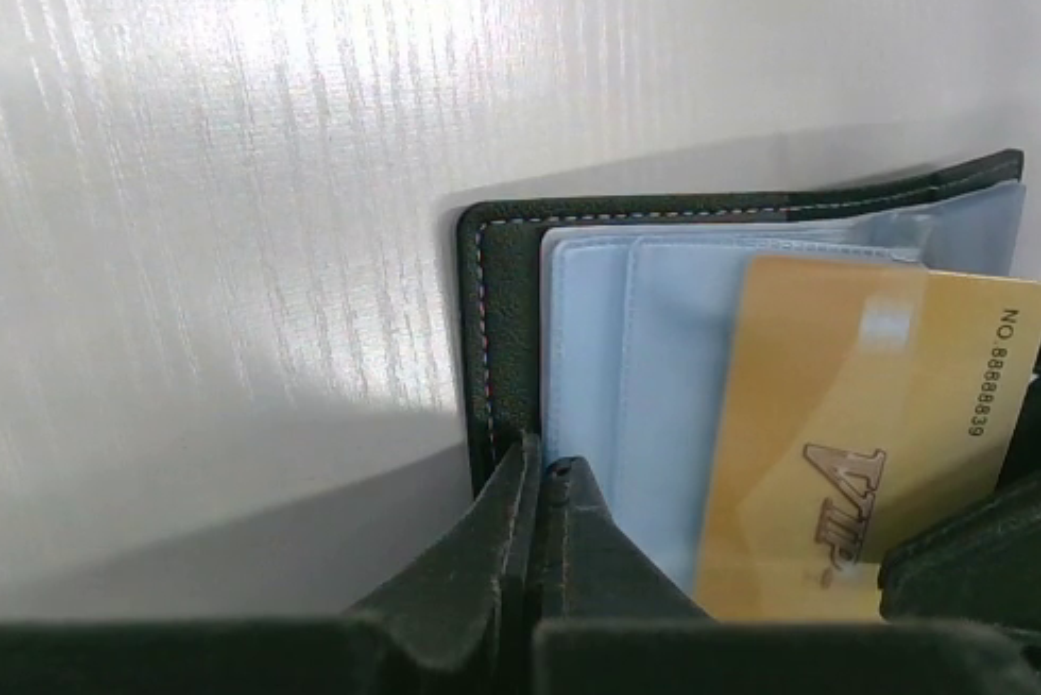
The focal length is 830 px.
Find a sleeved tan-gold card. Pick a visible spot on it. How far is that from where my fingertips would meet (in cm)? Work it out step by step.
Where the fingertips would meet: pixel (556, 476), depth ≈ 14.9 cm
Sleeved tan-gold card: pixel (876, 377), depth ≈ 14.1 cm
Ahead = object depth − fingertip depth = 14.1 − 14.9 = -0.8 cm
Right of the fingertips ≈ 5.5 cm
Down from the fingertips ≈ -1.8 cm
Total distance = √(ahead² + right² + down²) = √((-0.8)² + 5.5² + (-1.8)²) = 5.8 cm
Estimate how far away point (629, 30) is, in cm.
15.2
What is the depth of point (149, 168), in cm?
10.9
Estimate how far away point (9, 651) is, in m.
0.033
